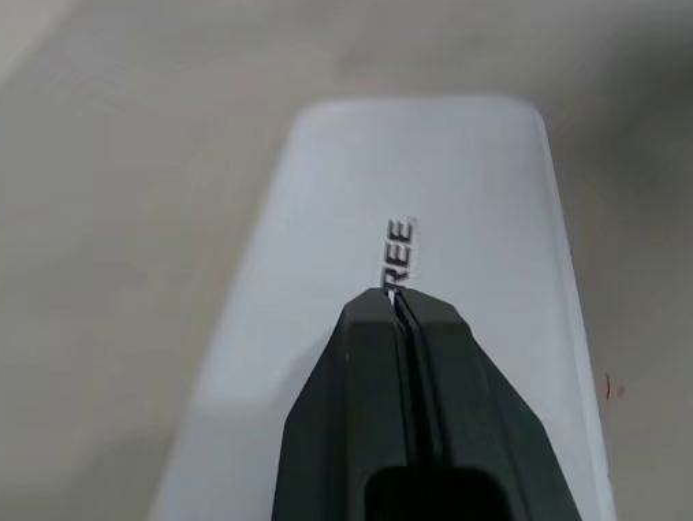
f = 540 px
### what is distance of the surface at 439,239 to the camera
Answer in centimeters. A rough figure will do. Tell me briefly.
The surface at 439,239 sits 13 centimeters from the camera.

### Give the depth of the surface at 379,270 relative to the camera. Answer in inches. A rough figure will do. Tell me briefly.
The distance from the camera to the surface at 379,270 is 5 inches.

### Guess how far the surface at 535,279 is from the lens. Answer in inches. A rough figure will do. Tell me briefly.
The depth of the surface at 535,279 is 5 inches.

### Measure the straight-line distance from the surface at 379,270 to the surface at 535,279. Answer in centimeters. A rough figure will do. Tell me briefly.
Measured in 3D, the distance from the surface at 379,270 to the surface at 535,279 is 3 centimeters.

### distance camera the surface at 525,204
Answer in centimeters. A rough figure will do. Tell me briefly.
The depth of the surface at 525,204 is 14 centimeters.

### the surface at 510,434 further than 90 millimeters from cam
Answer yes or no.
no

